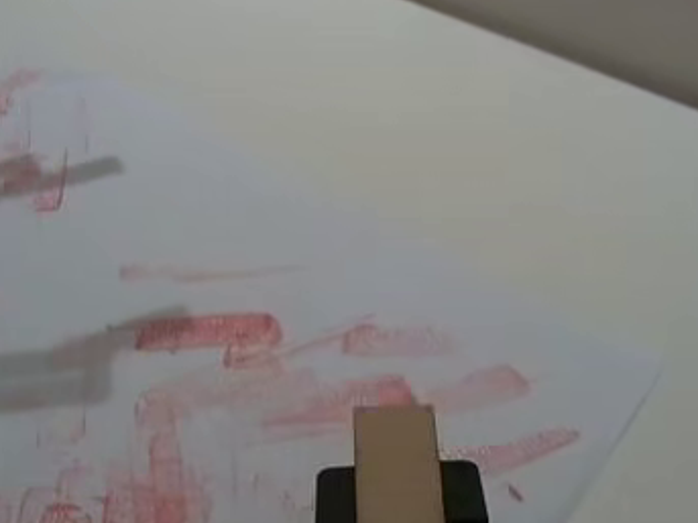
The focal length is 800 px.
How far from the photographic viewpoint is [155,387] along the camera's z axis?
0.736 feet

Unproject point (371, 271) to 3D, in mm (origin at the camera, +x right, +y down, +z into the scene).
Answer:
(7, 3, 261)

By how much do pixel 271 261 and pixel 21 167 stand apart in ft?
0.348

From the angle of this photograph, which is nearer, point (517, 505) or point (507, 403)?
point (517, 505)

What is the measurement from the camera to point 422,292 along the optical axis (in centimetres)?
25.4

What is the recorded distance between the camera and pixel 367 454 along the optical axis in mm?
165

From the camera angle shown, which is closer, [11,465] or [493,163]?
[11,465]

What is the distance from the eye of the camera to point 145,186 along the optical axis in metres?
0.290

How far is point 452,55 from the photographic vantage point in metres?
0.360

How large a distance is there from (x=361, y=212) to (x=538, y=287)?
6.7 cm

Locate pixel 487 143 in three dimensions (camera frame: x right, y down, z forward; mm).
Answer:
(54, -46, 313)

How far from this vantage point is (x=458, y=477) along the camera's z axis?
0.162 m

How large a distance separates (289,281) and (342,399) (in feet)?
0.162

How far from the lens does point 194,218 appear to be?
278 mm

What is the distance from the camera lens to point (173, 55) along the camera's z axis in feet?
1.168

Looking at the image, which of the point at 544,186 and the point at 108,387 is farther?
the point at 544,186

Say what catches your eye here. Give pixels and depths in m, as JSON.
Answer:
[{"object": "stamp", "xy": [399, 477], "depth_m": 0.161}]

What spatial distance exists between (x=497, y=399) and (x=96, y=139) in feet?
0.604
